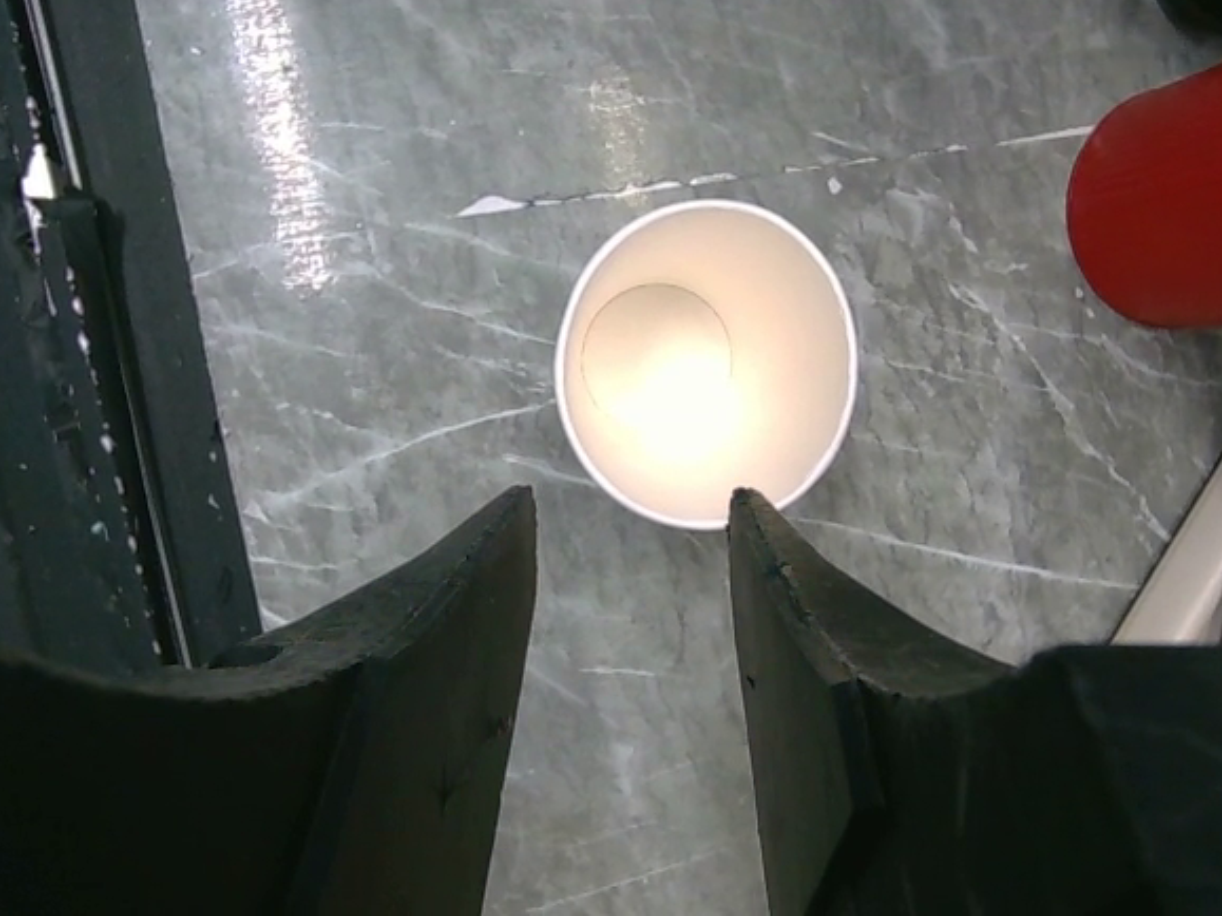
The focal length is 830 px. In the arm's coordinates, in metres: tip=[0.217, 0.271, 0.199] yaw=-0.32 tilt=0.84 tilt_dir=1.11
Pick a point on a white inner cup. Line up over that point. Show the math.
White inner cup: pixel (710, 340)
Where the gripper would land: (600, 457)
Gap right in the image ≈ 0.051 m
Gap up in the image ≈ 0.036 m
Image right, in the arm's axes = (cos(yaw), sin(yaw)) = (cos(-0.32), sin(-0.32)) = (0.949, -0.315)
Image up, in the arm's axes = (-sin(yaw), cos(yaw)) = (0.315, 0.949)
Move = gap right * image right + gap up * image up = 0.051 * (0.949, -0.315) + 0.036 * (0.315, 0.949) = (0.060, 0.018) m
Goal = tip + move = (0.217, 0.271) + (0.060, 0.018) = (0.277, 0.289) m
Length of the move = sqrt(0.060^2 + 0.018^2) = 0.063 m
Lined up to begin with (within 0.02 m)? 0.063 >= 0.02, so no
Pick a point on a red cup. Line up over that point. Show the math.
Red cup: pixel (1197, 178)
Where the gripper would land: (600, 457)
Gap right in the image ≈ 0.216 m
Gap up in the image ≈ 0.094 m
Image right, in the arm's axes = (cos(yaw), sin(yaw)) = (cos(-0.32), sin(-0.32)) = (0.949, -0.315)
Image up, in the arm's axes = (-sin(yaw), cos(yaw)) = (0.315, 0.949)
Move = gap right * image right + gap up * image up = 0.216 * (0.949, -0.315) + 0.094 * (0.315, 0.949) = (0.235, 0.021) m
Goal = tip + move = (0.217, 0.271) + (0.235, 0.021) = (0.452, 0.292) m
Length of the move = sqrt(0.235^2 + 0.021^2) = 0.236 m
Lined up to begin with (within 0.02 m)? 0.236 >= 0.02, so no
